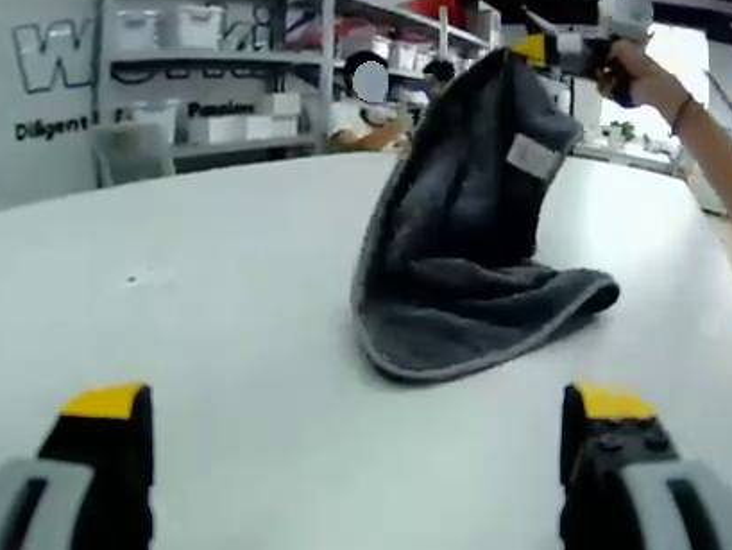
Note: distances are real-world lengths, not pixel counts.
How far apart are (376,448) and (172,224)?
478mm

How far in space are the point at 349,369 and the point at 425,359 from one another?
0.053 metres

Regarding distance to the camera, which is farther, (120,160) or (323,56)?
(323,56)

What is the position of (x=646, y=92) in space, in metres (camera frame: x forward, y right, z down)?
(0.297, 0.320, -0.191)

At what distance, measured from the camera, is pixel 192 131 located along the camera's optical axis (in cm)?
204.9

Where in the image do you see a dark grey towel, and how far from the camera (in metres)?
(464,226), 0.346 metres

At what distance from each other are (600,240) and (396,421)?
0.470 metres

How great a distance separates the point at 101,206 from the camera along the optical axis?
61.4 cm

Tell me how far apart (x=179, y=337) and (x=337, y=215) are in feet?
1.199

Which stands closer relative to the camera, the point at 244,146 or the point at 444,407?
the point at 444,407

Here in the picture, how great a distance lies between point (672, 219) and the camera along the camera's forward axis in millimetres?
617

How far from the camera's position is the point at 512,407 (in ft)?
0.724

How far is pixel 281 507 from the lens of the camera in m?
0.157

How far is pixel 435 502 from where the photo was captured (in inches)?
6.38

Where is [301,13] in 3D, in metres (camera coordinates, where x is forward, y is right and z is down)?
(2.542, -0.558, -2.145)

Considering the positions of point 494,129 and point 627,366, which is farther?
point 494,129

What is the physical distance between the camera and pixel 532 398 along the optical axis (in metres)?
0.227

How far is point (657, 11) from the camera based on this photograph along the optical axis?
10.661 feet
